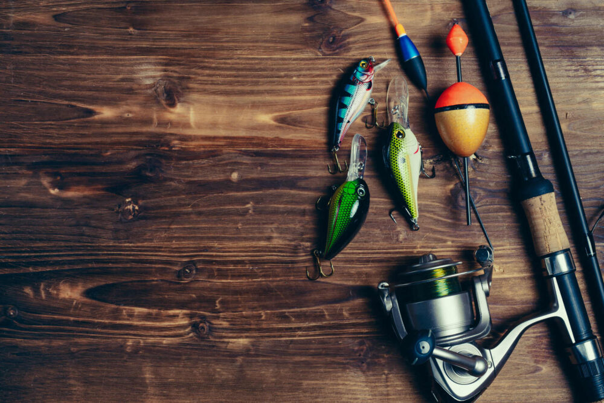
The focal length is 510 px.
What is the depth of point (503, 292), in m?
0.376
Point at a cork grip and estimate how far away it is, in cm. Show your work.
Position in the image: (545, 224)
Edge pixels: (536, 196), (554, 251)
Span in the image = sqrt((554 - 536)**2 + (251 - 196)**2) = 58 px
Physical span ~ 4.1 cm
Distance from the camera = focal length * physical span / span in the image = 510 * 4.1 / 58 = 36.1 cm
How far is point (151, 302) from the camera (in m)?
0.372
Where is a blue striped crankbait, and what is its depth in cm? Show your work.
Position in the image: (353, 102)
Edge pixels: (330, 172), (372, 56)
Span in the image = sqrt((372 - 330)**2 + (172 - 56)**2) = 123 px
Physical span ~ 8.9 cm
Distance from the camera = focal length * physical span / span in the image = 510 * 8.9 / 123 = 36.9 cm
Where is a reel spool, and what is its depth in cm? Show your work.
Position in the image: (436, 298)
Edge pixels: (409, 266), (480, 332)
Span in the image = sqrt((480 - 409)**2 + (332 - 266)**2) = 97 px
Physical span ~ 6.5 cm
Distance from the camera = focal length * physical span / span in the image = 510 * 6.5 / 97 = 34.2 cm
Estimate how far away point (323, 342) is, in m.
0.371
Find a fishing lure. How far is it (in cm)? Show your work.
Position in the image: (403, 151)
Edge pixels: (395, 77), (414, 230)
Span in the image = sqrt((414 - 395)**2 + (230 - 77)**2) = 154 px
Physical span ~ 10.9 cm
Distance from the camera = focal length * physical span / span in the image = 510 * 10.9 / 154 = 36.1 cm
